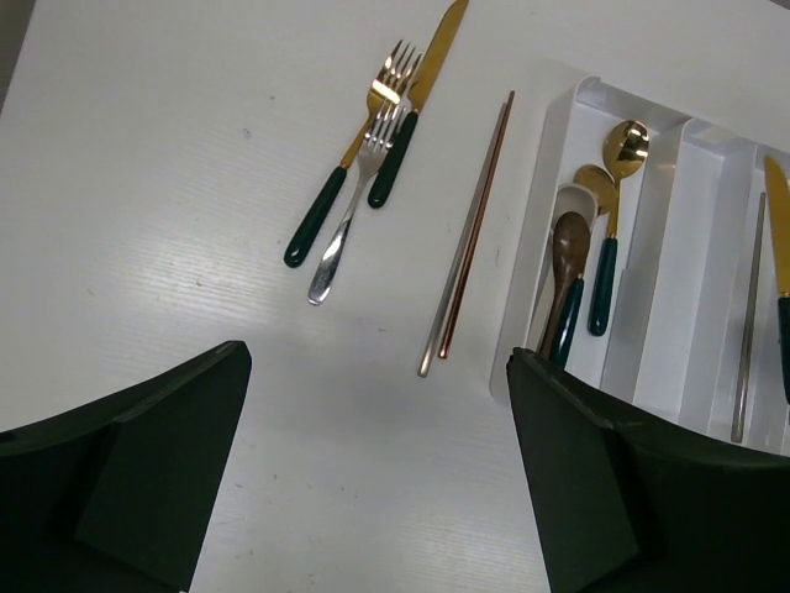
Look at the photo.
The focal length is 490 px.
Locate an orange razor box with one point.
I can't see the orange razor box here.
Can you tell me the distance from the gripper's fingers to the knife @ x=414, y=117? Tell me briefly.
Estimated at 279 millimetres.
